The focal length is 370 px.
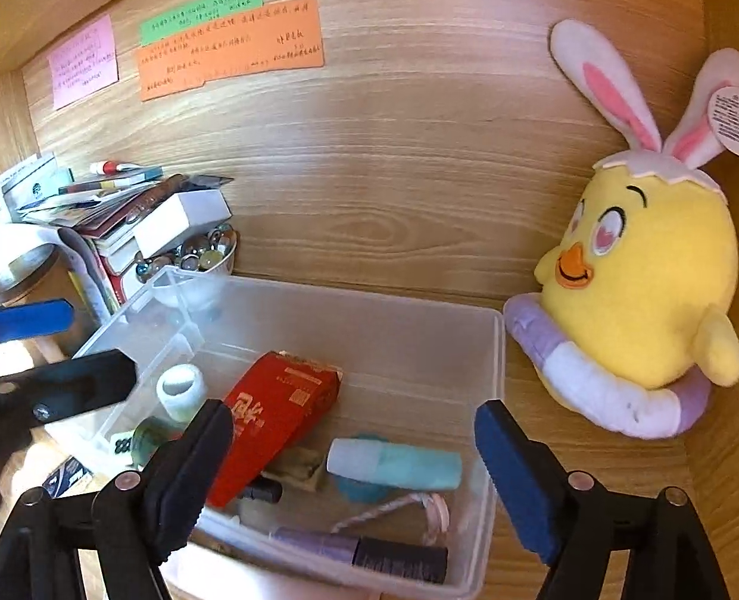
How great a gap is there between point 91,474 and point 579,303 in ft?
1.15

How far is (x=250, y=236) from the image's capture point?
14.48 inches

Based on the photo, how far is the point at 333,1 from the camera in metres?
0.22

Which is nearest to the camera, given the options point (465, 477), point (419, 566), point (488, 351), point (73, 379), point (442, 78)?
point (73, 379)

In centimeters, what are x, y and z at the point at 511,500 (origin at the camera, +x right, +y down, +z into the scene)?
(3.7, 5.1, 7.9)

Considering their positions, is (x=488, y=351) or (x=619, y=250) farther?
(x=488, y=351)

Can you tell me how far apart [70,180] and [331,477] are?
1.637 ft

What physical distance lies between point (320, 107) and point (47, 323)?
256mm

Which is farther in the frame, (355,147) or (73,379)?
(355,147)

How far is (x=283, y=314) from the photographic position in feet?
0.84

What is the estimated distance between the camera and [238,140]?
30.8cm

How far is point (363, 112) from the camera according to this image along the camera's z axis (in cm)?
27.1

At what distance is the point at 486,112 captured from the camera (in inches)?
9.76

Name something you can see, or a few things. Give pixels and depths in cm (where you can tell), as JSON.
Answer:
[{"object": "red packet", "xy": [274, 423], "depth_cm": 19.9}, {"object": "clear plastic bin", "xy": [489, 368]}, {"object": "pink cord", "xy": [432, 509]}, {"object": "teal tube", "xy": [393, 463], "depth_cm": 17.9}, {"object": "black cap", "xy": [364, 550], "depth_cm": 14.4}, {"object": "white tape roll", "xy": [181, 392], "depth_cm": 23.7}]

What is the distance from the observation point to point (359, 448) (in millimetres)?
186

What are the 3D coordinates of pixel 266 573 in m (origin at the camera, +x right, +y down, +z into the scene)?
(-0.053, 0.144, 0.149)

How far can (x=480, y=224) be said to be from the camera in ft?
1.00

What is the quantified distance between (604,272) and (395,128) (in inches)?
7.55
